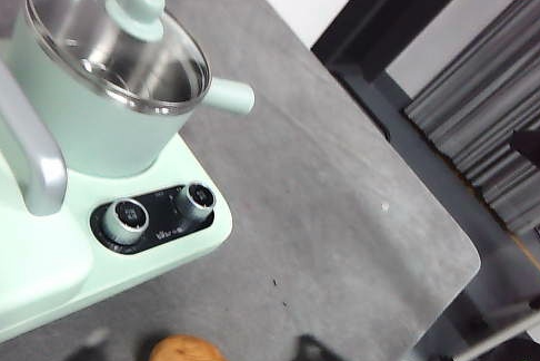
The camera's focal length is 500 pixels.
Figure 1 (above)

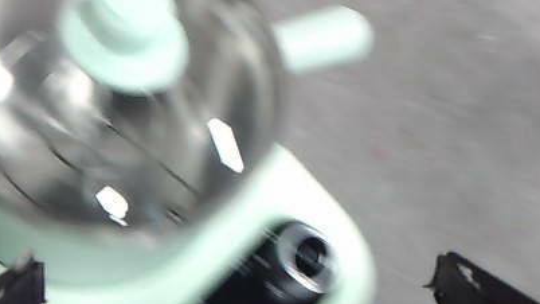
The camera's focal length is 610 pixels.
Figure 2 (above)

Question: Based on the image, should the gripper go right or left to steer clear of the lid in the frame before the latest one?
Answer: right

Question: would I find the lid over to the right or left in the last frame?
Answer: left

